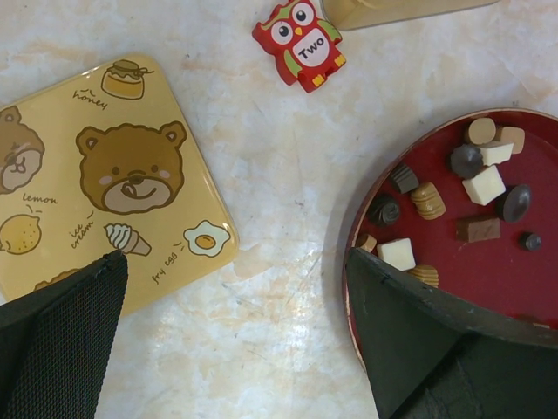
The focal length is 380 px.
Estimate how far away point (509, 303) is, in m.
0.369
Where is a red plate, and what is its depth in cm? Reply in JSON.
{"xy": [536, 285], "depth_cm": 37.2}
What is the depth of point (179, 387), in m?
0.326
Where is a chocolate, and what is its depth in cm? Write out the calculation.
Pixel: (513, 201)
Edges: (500, 218), (530, 188)
Size in pixels = sqrt((530 - 500)**2 + (218 - 188)**2) = 42 px
True size ~ 3.8 cm
Depth = focal length * true size / size in pixels = 380 * 3.8 / 42 = 34.4 cm
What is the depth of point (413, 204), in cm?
34.1
